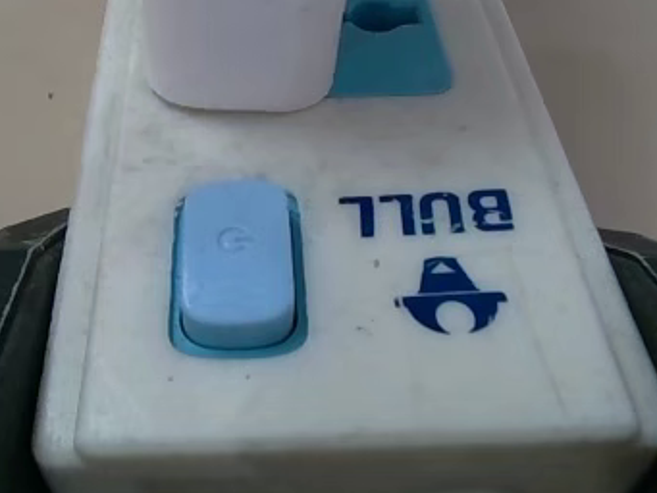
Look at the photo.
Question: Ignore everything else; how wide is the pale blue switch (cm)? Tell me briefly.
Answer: Maybe 1.1cm.

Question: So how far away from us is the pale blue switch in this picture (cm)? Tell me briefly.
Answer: Somewhere near 7.3cm.

